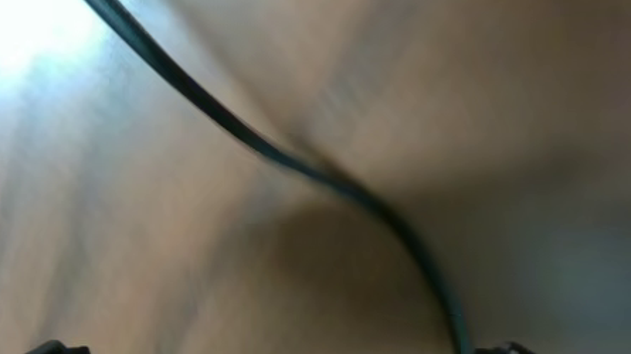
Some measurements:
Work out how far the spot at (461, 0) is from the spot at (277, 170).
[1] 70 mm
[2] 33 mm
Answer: [1] 70 mm
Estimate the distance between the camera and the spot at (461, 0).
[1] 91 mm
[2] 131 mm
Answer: [2] 131 mm
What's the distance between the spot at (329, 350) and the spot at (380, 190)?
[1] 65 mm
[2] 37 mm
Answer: [1] 65 mm
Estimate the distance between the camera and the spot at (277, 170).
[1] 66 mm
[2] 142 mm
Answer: [2] 142 mm
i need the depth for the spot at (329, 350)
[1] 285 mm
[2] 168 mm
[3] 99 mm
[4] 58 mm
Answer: [2] 168 mm
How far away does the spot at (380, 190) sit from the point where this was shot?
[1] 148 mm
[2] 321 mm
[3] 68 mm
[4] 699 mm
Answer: [1] 148 mm
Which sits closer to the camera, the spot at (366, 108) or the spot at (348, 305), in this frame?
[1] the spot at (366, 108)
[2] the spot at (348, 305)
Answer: [1] the spot at (366, 108)
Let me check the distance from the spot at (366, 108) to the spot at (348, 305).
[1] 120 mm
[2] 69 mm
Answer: [2] 69 mm
